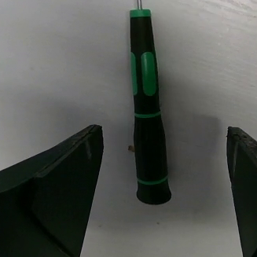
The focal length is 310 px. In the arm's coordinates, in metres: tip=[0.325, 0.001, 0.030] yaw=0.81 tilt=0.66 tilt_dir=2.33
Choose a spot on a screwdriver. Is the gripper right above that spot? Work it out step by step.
Screwdriver: at (146, 104)
Where the gripper would land: (162, 130)
Gap right in the picture: about -0.007 m
Gap up in the picture: about 0.014 m
Picture right, in the arm's axes = (cos(yaw), sin(yaw)) = (cos(0.81), sin(0.81)) = (0.689, 0.724)
Picture up, in the arm's axes = (-sin(yaw), cos(yaw)) = (-0.724, 0.689)
Move = gap right * picture right + gap up * picture up = -0.007 * (0.689, 0.724) + 0.014 * (-0.724, 0.689) = (-0.015, 0.005) m
Goal = tip + move = (0.325, 0.001) + (-0.015, 0.005) = (0.310, 0.006) m
Distance to move = sqrt((-0.015)^2 + 0.005^2) = 0.016 m
Lined up (within 0.02 m)? 0.016 < 0.02, so yes
